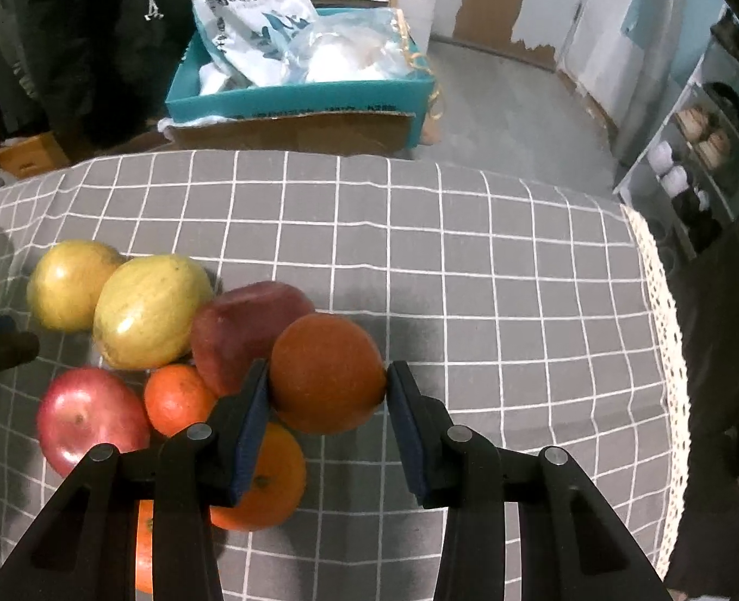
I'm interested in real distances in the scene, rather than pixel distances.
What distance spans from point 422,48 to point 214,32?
2.504ft

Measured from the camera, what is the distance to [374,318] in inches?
8.84

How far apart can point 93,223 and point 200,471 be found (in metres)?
0.265

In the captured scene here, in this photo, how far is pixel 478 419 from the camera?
0.676 ft

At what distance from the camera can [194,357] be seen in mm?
141

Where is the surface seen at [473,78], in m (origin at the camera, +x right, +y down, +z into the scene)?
(0.434, -0.849, 1.052)

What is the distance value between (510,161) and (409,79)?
62.6cm

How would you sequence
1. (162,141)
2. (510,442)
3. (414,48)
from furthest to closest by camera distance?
(162,141) → (414,48) → (510,442)

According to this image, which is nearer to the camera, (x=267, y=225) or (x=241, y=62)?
(x=267, y=225)

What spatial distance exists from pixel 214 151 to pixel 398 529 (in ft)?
1.006

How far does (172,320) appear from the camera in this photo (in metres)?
0.155

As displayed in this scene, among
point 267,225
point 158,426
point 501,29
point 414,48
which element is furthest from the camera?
point 501,29

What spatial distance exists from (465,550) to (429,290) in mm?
198

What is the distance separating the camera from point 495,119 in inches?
37.05

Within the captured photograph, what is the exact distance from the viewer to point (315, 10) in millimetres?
398

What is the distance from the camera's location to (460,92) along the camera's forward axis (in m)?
0.987

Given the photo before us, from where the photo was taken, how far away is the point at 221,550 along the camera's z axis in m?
0.148

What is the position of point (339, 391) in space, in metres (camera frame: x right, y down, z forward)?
(-0.009, 0.028, 0.100)

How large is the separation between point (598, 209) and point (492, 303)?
0.153 m

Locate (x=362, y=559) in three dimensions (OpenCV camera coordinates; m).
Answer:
(0.002, 0.155, 0.157)

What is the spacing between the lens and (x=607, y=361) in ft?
0.716

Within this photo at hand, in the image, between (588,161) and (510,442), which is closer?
(510,442)

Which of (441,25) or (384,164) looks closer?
(384,164)
